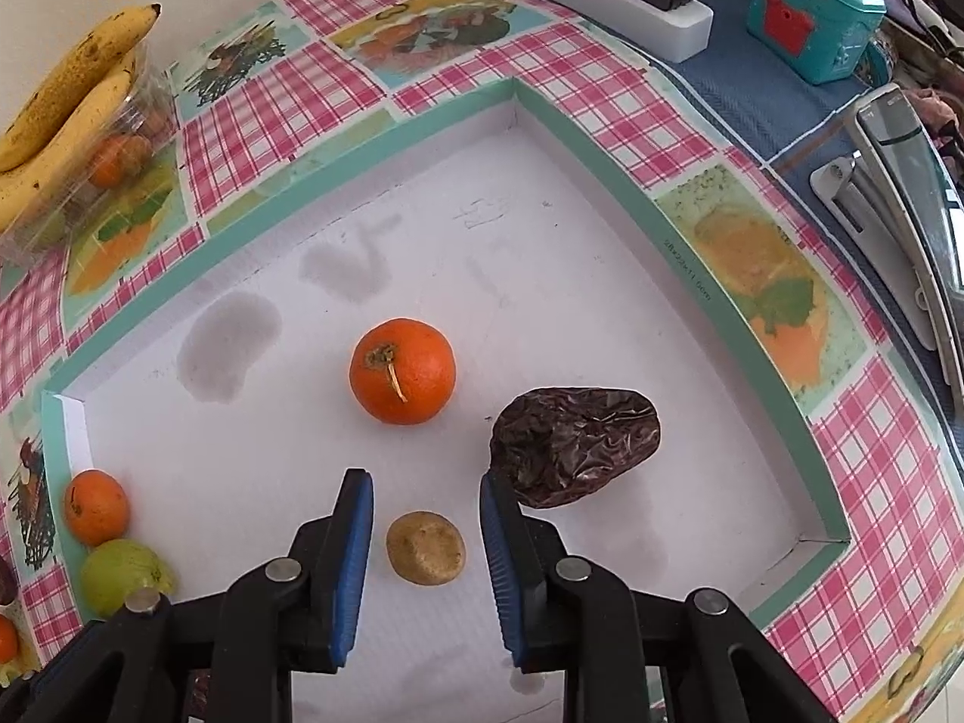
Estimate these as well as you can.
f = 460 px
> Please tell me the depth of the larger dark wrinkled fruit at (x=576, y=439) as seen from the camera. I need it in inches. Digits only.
4.9
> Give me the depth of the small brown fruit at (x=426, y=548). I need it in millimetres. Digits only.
135
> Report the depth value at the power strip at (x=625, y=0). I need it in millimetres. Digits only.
191
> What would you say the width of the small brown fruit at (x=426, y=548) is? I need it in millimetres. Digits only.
25
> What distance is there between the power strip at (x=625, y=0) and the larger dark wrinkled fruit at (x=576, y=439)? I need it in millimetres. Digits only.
256
